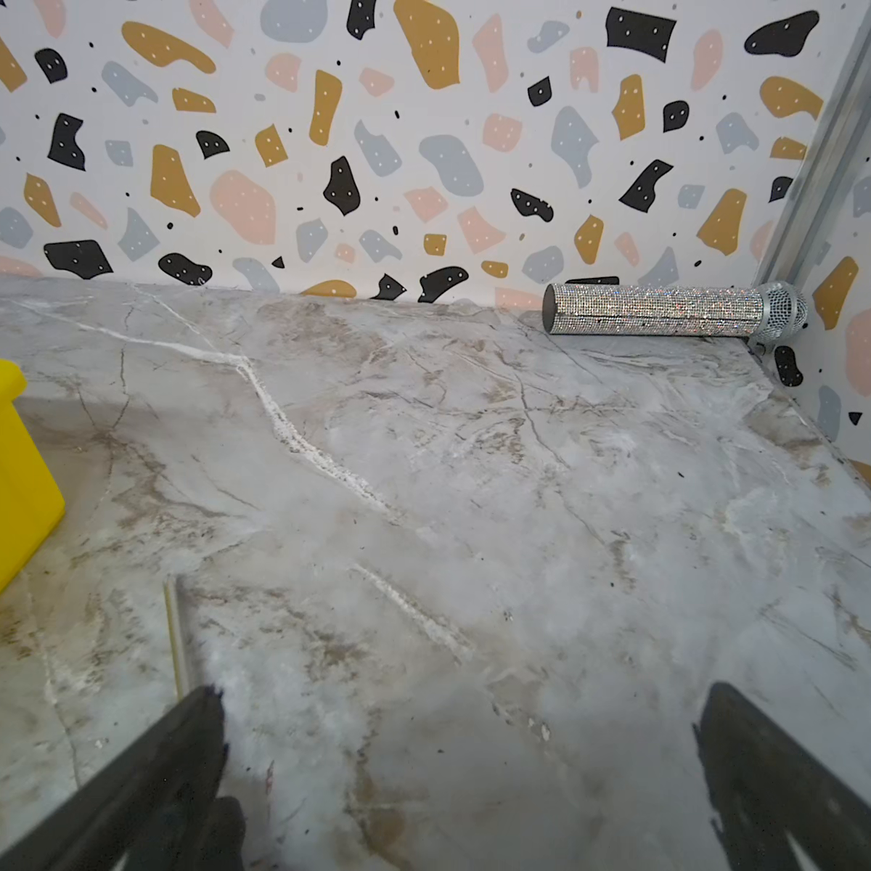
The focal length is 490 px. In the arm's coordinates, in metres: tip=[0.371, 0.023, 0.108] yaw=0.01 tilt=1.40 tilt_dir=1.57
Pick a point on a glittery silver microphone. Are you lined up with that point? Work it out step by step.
Glittery silver microphone: pixel (761, 313)
Where the gripper would land, going straight down: below the image
Error right in the image: about 0.260 m
Error up in the image: about 0.341 m
Image right, in the arm's axes = (cos(yaw), sin(yaw)) = (cos(0.01), sin(0.01)) = (1.000, 0.010)
Image up, in the arm's axes = (-sin(yaw), cos(yaw)) = (-0.010, 1.000)
Move = error right * image right + error up * image up = 0.260 * (1.000, 0.010) + 0.341 * (-0.010, 1.000) = (0.257, 0.344) m
Goal = tip + move = (0.371, 0.023) + (0.257, 0.344) = (0.628, 0.367) m
Length of the move = sqrt(0.257^2 + 0.344^2) = 0.429 m
Lined up (within 0.02 m)? 0.429 >= 0.02, so no
